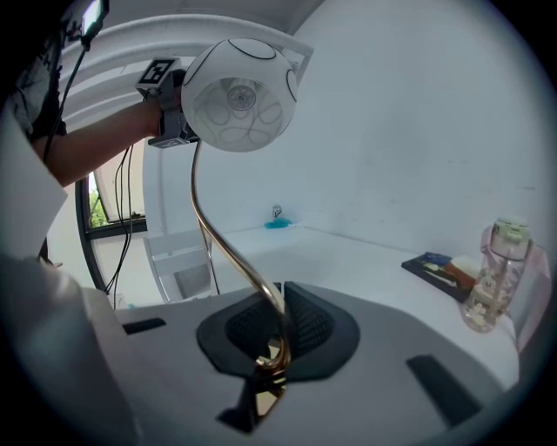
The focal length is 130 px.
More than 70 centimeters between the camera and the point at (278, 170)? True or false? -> True.
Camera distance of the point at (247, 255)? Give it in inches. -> 19.2 inches.
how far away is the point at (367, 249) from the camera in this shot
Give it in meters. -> 0.435 meters.
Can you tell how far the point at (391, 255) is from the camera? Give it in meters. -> 0.358 meters.
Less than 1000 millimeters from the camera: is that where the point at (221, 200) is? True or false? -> True.
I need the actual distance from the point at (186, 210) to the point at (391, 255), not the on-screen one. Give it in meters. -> 1.071 meters.
